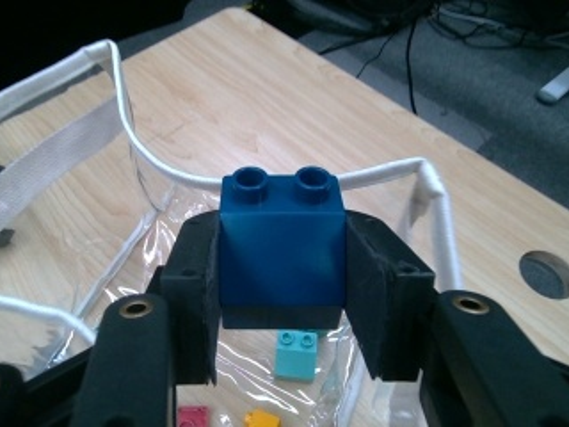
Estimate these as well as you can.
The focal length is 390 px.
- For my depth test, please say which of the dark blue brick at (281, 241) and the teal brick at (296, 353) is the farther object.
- Of the dark blue brick at (281, 241) and the teal brick at (296, 353), the more remote from the camera is the teal brick.
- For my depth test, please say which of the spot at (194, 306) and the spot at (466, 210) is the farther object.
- Of the spot at (194, 306) and the spot at (466, 210), the more remote from the camera is the spot at (466, 210).
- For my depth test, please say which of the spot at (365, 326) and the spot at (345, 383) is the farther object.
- Of the spot at (365, 326) and the spot at (345, 383), the more remote from the camera is the spot at (345, 383).
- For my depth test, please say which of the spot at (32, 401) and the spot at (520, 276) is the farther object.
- Of the spot at (32, 401) and the spot at (520, 276), the more remote from the camera is the spot at (520, 276).
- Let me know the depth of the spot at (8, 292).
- Along the camera's viewing axis, the spot at (8, 292) is 33.6 centimetres out.
